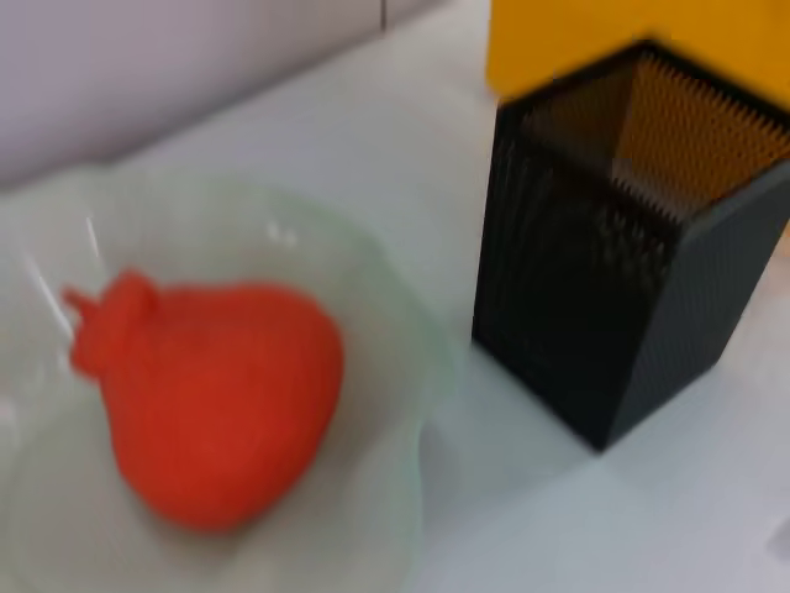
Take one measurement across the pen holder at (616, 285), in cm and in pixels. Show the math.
True span ~ 13.1 cm
Opposite edges: (529, 391), (694, 64)
Span in the image = sqrt((694 - 529)**2 + (391 - 64)**2) = 366 px
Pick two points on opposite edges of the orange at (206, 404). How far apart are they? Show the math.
True span ~ 7.3 cm
Opposite edges: (103, 396), (333, 415)
Span in the image = sqrt((333 - 103)**2 + (415 - 396)**2) = 231 px
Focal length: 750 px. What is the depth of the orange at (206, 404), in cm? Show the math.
Distance from the camera = focal length * true span / span in the image = 750 * 7.3 / 231 = 23.7 cm
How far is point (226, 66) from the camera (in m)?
0.426
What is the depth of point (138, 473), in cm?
22.6
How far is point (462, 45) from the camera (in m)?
0.475
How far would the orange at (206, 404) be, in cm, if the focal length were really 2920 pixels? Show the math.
Distance from the camera = focal length * true span / span in the image = 2920 * 7.3 / 231 = 92.3 cm
